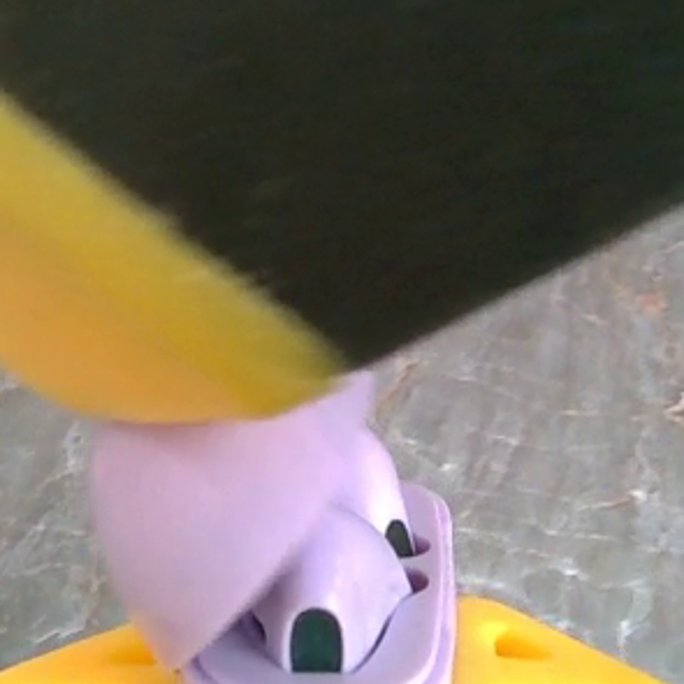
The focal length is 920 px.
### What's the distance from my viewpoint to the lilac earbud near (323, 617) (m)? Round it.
Roughly 0.06m.

